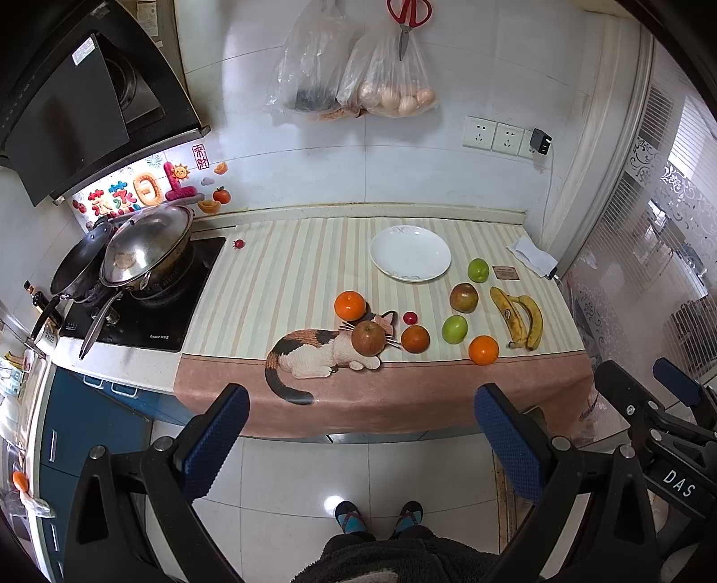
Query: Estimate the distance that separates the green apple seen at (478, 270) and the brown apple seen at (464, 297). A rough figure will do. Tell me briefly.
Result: Around 11 centimeters, point to point.
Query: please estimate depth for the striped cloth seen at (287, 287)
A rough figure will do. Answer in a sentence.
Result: Its depth is about 65 centimeters.
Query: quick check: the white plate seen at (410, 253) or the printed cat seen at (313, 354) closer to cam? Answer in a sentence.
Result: The printed cat is closer to the camera.
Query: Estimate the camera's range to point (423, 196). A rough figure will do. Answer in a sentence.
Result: Its depth is about 76 centimeters.
